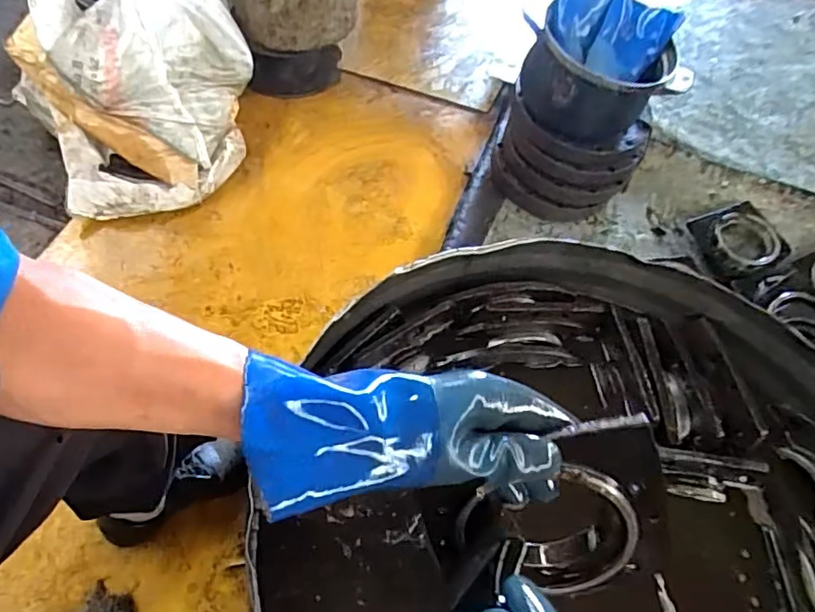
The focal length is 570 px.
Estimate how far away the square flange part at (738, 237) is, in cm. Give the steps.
Opposite edges: (701, 261), (774, 227)
Physical span ≈ 15.2 cm
Span in the image = √((774 - 701)² + (261 - 227)²) = 81 px
Distance = focal length · physical span / span in the image = 570 · 15.2 / 81 = 107.0 cm
